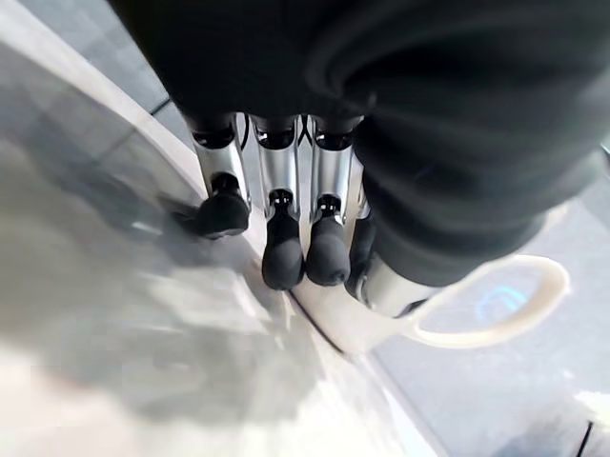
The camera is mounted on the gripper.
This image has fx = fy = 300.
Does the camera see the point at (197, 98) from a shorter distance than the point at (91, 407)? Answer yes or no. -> No
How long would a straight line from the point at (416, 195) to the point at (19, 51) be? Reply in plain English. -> Straight line: 13.7 centimetres.
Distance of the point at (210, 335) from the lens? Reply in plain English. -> 8.0 centimetres or so.
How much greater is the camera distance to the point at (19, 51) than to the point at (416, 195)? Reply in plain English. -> The point at (19, 51) is 2.9 centimetres farther back.
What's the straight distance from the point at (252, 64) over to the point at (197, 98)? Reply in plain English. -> Estimated: 2.1 centimetres.
